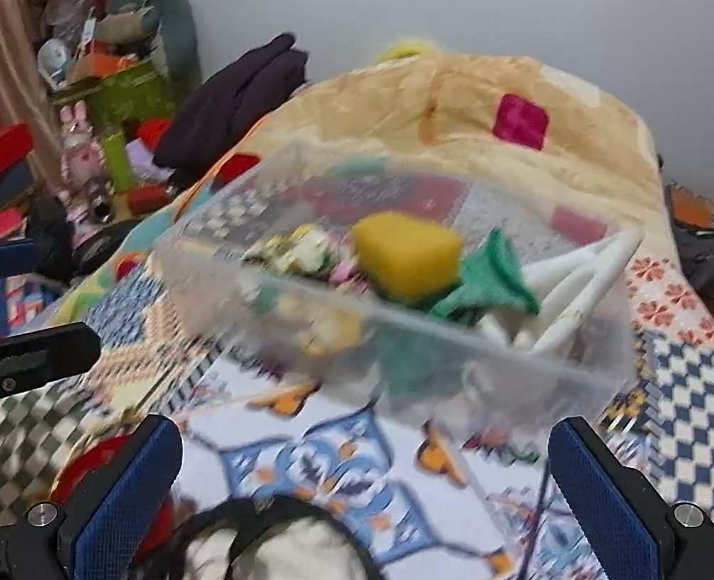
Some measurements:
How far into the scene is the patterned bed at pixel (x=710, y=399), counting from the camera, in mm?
228 millimeters from the camera.
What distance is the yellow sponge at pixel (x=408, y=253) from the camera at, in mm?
Maybe 214 millimeters.
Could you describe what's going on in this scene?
A clear plastic bin holding a yellow sponge-like block, a green cloth-like item and some white pieces sits on a bed with a patchwork-style cover. A pale yellow blanket is heaped behind it, and assorted clutter fills the left side of the room. Dark gripper fingers with blue pads reach in from the edges.
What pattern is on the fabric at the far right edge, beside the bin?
A dark blue and white check
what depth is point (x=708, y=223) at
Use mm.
I'd estimate 1009 millimeters.
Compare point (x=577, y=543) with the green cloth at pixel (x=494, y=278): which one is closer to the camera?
point (x=577, y=543)
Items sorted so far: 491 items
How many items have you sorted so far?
I have sorted 491 items so far.
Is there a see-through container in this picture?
Yes, there is.
